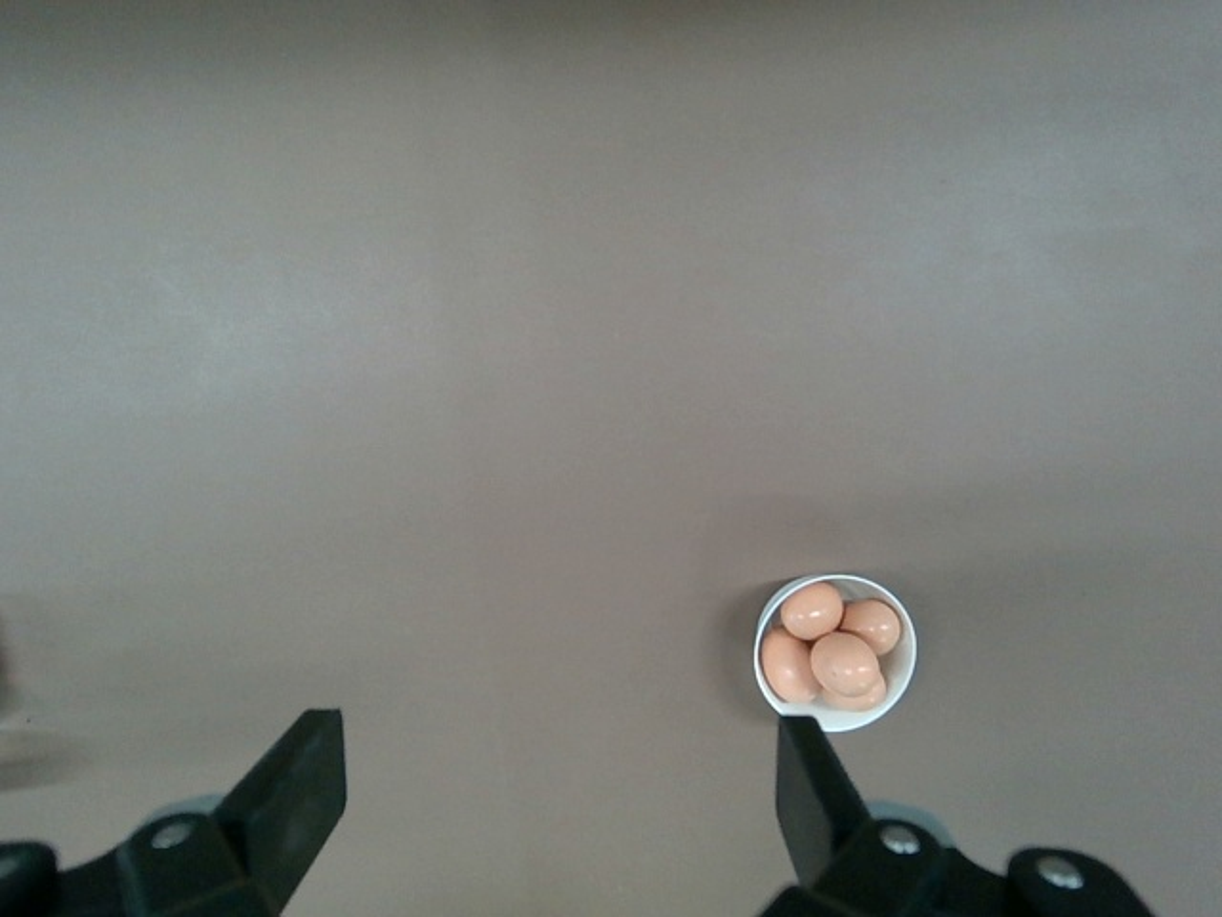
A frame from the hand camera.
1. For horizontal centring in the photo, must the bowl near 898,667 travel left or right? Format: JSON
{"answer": "left"}
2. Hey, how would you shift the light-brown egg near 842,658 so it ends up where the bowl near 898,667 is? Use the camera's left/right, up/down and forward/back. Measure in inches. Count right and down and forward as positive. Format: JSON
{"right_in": 1.9, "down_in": 0.6, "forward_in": 1.0}
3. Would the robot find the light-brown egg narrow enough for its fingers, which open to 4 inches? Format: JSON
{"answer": true}
